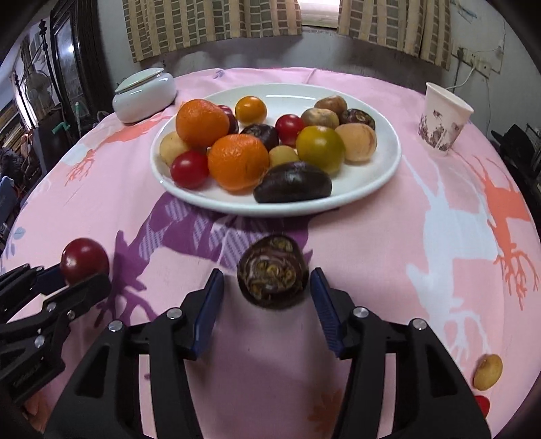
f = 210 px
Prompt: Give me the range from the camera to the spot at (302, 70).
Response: The depth is 36.7 cm.

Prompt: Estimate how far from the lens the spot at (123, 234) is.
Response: Its depth is about 15.2 cm.

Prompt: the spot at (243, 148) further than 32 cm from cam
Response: Nope.

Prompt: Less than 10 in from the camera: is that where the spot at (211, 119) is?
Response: Yep.

